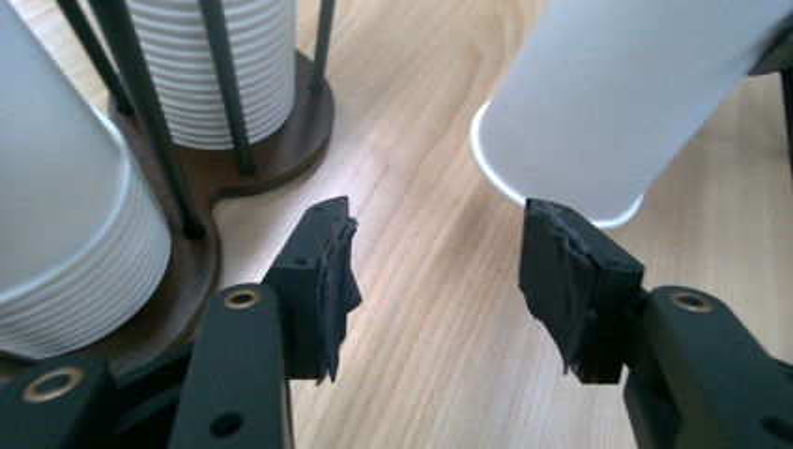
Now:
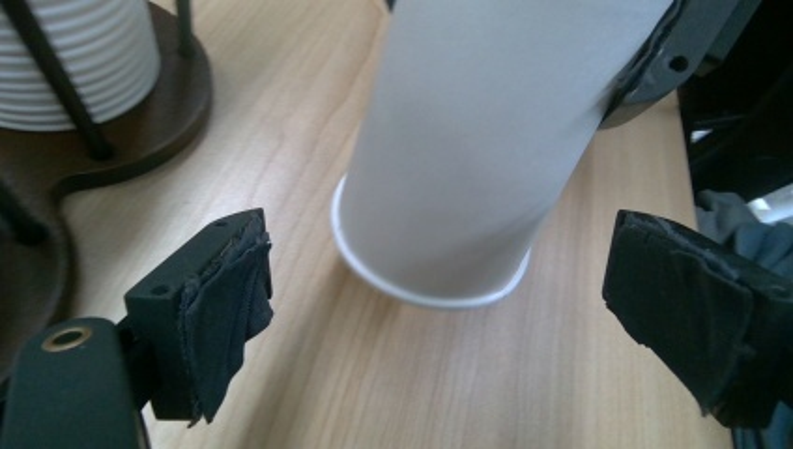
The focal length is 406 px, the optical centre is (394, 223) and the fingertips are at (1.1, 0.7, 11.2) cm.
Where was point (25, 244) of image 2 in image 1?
[189, 238]
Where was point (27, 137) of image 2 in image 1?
[197, 154]
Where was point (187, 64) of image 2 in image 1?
[316, 99]
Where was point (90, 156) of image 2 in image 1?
[239, 171]
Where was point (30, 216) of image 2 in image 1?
[198, 215]
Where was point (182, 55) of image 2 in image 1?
[312, 91]
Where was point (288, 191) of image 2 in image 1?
[390, 215]
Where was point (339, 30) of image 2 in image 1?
[442, 72]
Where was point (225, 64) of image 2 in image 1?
[343, 99]
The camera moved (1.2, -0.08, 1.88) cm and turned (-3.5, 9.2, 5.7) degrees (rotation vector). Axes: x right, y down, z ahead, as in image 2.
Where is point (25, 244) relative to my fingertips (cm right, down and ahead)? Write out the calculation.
Match in image 1: (189, 238)
Lens distortion: small
With the camera's turn undone = (189, 238) rotated by (3.5, -9.2, -5.7) degrees = (101, 239)
Shift in x = 101 - 25 = 76 px
Pixels from centre = 101 - 394 = -293 px
Depth = (focal length · move right - pixels from centre · move ahead) / shift = (406 · 1.2 - (-293) · 1.88) / 76 = (487.2 - (-550.84)) / 76 = 1038.04 / 76 = 13.7 cm
Right of the camera = (x - centre x) · depth / focal length = (25 - 394) · 13.7 / 406 = -12.5 cm
Down from the camera = (y - centre y) · depth / focal length = (244 - 223) · 13.7 / 406 = 0.7 cm
Offset = (right, down, depth) - fingertips = (-12.5, 0.7, 13.7) - (1.1, 0.7, 11.2) = (-13.6, 0.0, 2.5) cm
If I closed now, would that point be between the fingertips? no
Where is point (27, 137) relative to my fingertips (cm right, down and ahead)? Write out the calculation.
Match in image 1: (197, 154)
Lens distortion: small
With the camera's turn undone = (197, 154) rotated by (3.5, -9.2, -5.7) degrees = (98, 146)
Shift in x = 98 - 27 = 71 px
Pixels from centre = 98 - 394 = -296 px
Depth = (focal length · move right - pixels from centre · move ahead) / shift = (406 · 1.2 - (-296) · 1.88) / 71 = (487.2 - (-556.48)) / 71 = 1043.68 / 71 = 14.7 cm
Right of the camera ≈ -13.5 cm
Down from the camera ≈ -3.1 cm
Offset = (right, down, depth) - fingertips = (-13.5, -3.1, 14.7) - (1.1, 0.7, 11.2) = (-14.6, -3.8, 3.5) cm
If I closed now, would that point be between the fingertips? no
